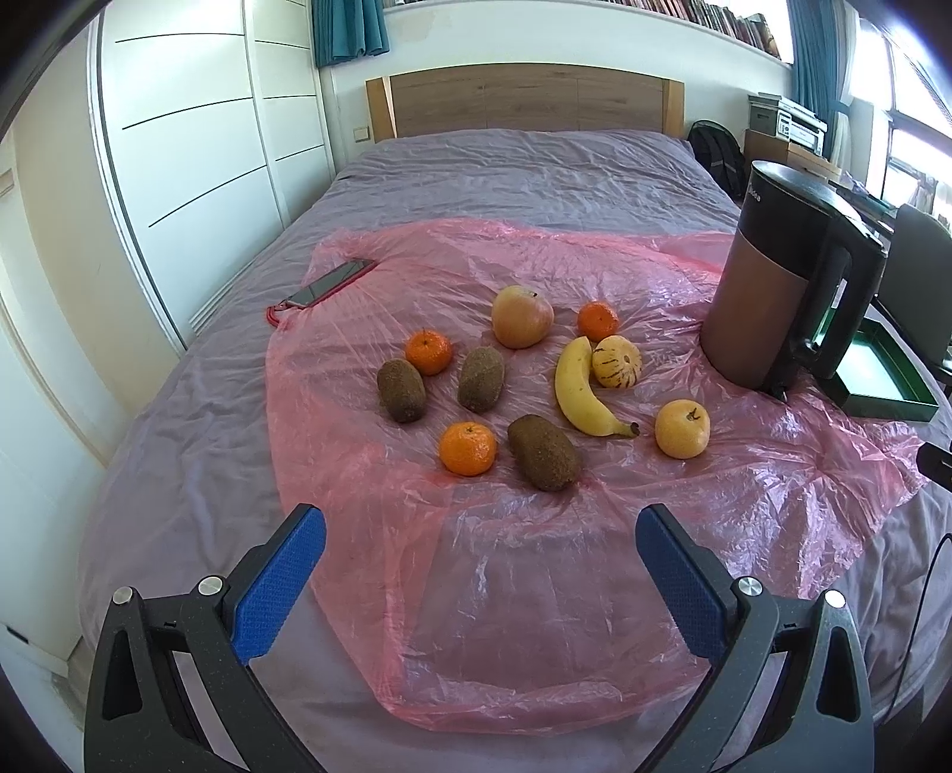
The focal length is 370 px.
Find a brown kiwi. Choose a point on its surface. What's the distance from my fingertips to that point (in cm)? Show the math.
Where the fingertips would meet: at (476, 496), depth ≈ 13.1 cm
Brown kiwi: at (547, 457), depth ≈ 26.4 cm
Ahead = object depth - fingertip depth = 26.4 - 13.1 = 13.3 cm
Right of the fingertips ≈ 5.1 cm
Down from the fingertips ≈ 0.7 cm
Distance = √(ahead² + right² + down²) = √(13.3² + 5.1² + 0.7²) = 14.3 cm
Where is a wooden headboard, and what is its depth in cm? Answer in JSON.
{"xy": [540, 97], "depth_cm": 123.4}
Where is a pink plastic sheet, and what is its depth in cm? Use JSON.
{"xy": [487, 605], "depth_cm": 19.7}
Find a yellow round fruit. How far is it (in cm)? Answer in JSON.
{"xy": [682, 425], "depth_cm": 26.4}
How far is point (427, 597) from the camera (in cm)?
20.1
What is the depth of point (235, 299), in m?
0.541
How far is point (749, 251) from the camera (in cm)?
25.8
